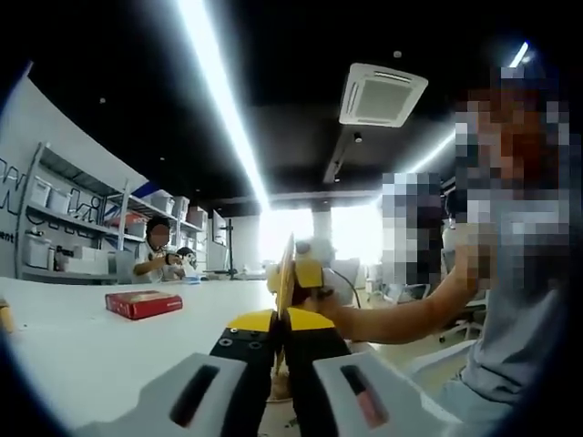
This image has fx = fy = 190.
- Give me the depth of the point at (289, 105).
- In this image, the depth of the point at (289, 105) is roughly 2.07m.
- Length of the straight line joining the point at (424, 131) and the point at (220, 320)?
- In the real scene, the point at (424, 131) and the point at (220, 320) are separated by 3.47m, point to point.
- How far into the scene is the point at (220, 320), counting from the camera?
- Seen from the camera, the point at (220, 320) lies at a depth of 0.45m.
